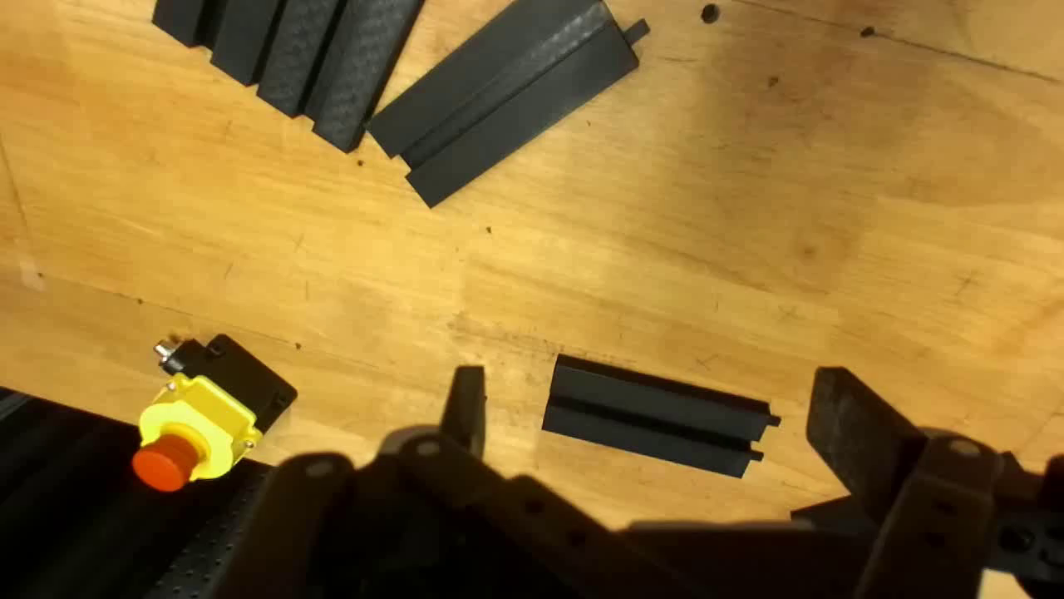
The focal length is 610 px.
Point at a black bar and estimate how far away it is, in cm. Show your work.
Position in the image: (249, 56)
Edges: (219, 30), (270, 44)
Size in the image = √((270 - 219)² + (44 - 30)²) = 53 px
True size ≈ 3.0 cm
Depth = focal length × true size / size in the image = 610 × 3.0 / 53 = 34.5 cm
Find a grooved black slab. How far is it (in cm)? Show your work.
Position in the image: (316, 32)
Edges: (274, 40), (320, 59)
Size in the image = √((320 - 274)² + (59 - 40)²) = 50 px
True size ≈ 2.8 cm
Depth = focal length × true size / size in the image = 610 × 2.8 / 50 = 34.2 cm
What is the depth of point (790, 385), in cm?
41.9
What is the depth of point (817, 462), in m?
0.45
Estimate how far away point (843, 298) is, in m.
0.38
